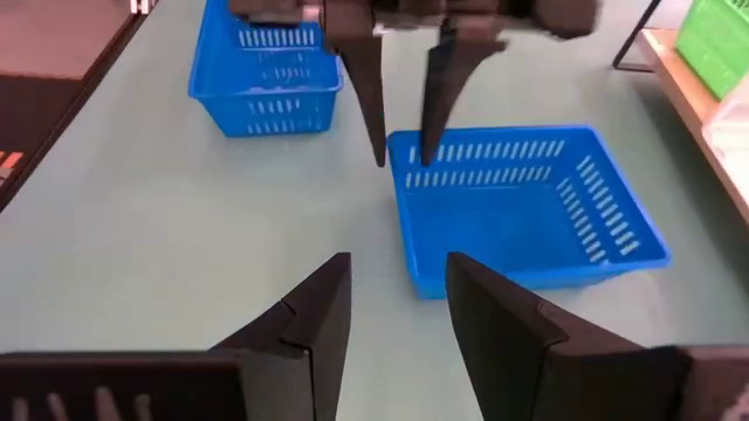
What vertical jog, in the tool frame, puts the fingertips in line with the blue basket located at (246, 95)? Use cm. up 3.6 cm
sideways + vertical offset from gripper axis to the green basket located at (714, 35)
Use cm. right 26.8 cm, up 8.0 cm
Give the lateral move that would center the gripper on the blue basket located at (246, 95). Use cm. left 10.1 cm
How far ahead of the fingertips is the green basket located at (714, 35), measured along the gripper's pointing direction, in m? 0.246 m
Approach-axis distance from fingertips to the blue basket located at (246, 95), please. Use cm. 18.8 cm
